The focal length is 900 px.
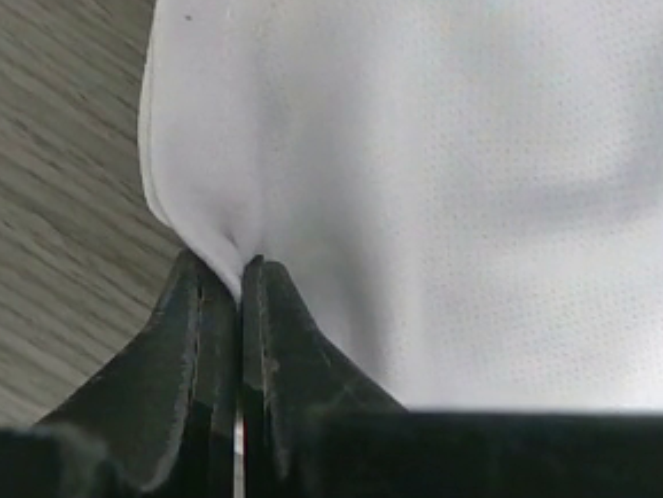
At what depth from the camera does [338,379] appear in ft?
0.308

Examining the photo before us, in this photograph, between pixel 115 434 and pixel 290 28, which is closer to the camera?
pixel 115 434

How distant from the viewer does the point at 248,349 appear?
0.104 m

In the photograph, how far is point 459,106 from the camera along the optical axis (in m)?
0.147

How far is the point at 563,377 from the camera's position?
0.169 meters

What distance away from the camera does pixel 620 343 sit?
0.549 feet

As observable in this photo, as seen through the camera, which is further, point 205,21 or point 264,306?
point 205,21

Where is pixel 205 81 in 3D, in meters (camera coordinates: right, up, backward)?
(-0.020, 0.027, -0.140)

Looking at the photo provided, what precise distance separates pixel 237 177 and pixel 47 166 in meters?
0.031

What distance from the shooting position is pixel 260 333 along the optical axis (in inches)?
4.19

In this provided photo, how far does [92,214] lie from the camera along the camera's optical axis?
0.480 ft

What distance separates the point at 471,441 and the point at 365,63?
11.3cm

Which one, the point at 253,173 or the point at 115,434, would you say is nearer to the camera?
the point at 115,434

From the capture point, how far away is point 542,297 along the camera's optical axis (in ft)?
0.530

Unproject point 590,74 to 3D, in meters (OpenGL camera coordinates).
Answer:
(0.042, 0.029, -0.148)

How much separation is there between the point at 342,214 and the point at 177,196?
0.091 ft

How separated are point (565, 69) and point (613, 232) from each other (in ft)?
0.099

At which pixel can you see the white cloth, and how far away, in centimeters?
(574, 28), 14.5 centimeters
